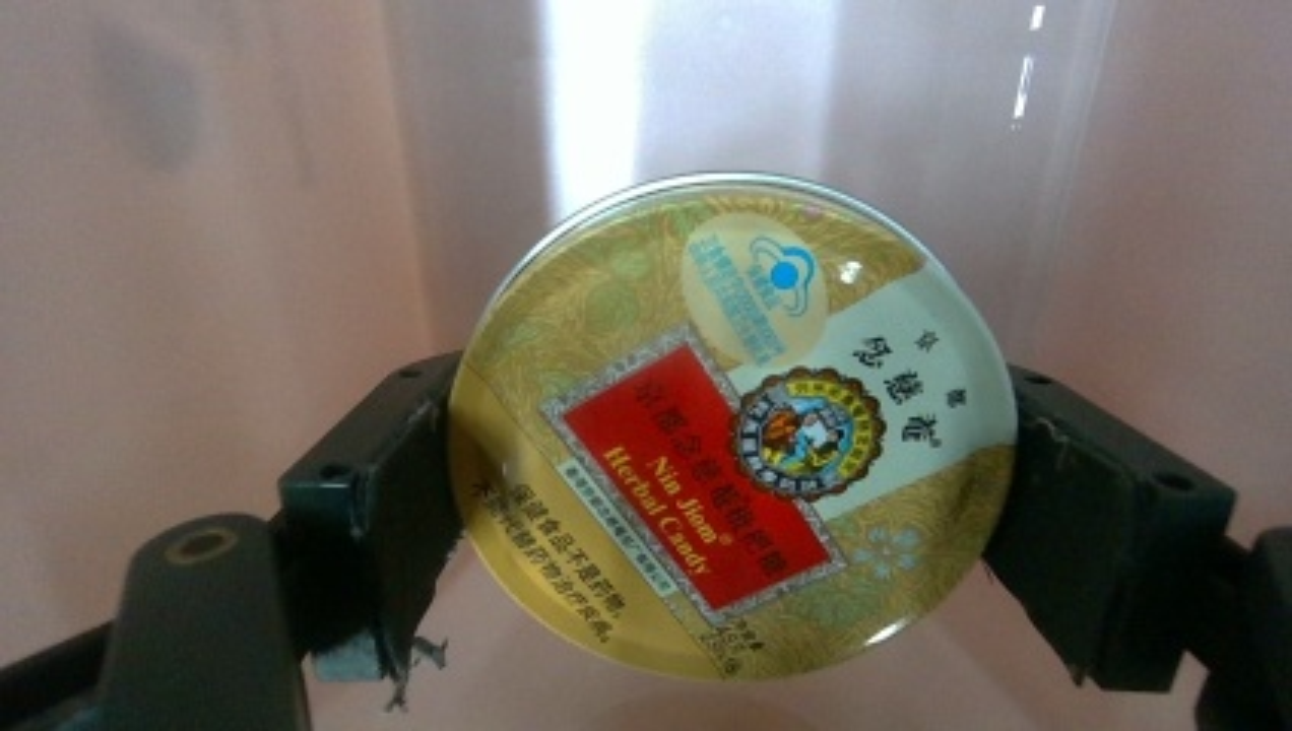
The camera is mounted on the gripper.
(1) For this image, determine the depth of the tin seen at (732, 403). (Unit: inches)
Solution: 3.0 in
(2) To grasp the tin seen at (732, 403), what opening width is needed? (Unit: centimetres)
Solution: 6.7 cm
